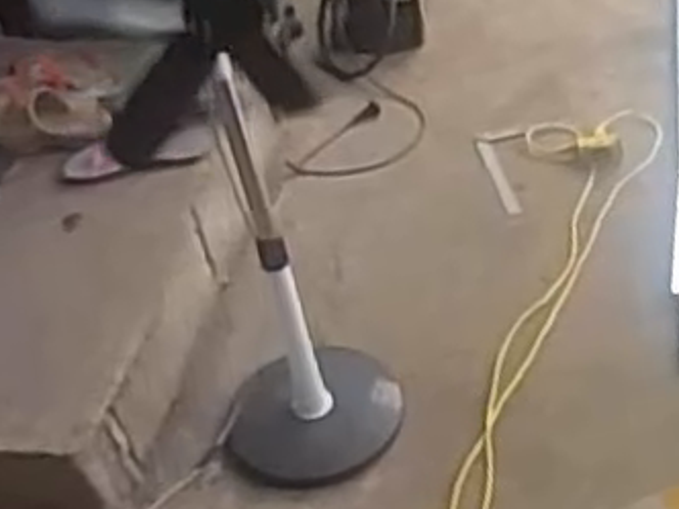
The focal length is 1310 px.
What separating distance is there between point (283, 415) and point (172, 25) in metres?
0.849

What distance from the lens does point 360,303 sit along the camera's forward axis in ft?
7.590

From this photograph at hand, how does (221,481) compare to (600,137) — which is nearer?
(221,481)

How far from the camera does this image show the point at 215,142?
7.790 feet

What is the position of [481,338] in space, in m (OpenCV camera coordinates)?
(0.239, 0.141, 2.187)

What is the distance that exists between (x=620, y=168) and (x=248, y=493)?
92.7 cm

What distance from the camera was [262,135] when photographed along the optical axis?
2676 mm

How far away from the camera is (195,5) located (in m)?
1.481

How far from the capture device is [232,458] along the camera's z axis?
6.831 ft

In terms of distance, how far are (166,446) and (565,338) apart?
0.656 m

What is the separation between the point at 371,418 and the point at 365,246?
419 millimetres

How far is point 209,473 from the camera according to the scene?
2.066m

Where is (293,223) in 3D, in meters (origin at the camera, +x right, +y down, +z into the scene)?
(-0.084, -0.058, 2.532)

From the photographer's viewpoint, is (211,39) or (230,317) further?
(230,317)

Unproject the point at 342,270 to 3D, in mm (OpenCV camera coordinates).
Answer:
(8, 30, 2385)

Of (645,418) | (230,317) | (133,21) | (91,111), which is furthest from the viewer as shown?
(91,111)

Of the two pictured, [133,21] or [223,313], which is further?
[223,313]

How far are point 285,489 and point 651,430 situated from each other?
22.11 inches

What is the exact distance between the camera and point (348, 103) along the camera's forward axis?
109.60 inches

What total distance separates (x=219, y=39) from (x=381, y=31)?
4.554 feet

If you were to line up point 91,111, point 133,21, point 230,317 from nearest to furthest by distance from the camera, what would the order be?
point 133,21, point 230,317, point 91,111

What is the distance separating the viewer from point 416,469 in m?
1.974

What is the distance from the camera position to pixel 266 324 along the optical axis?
2262 millimetres
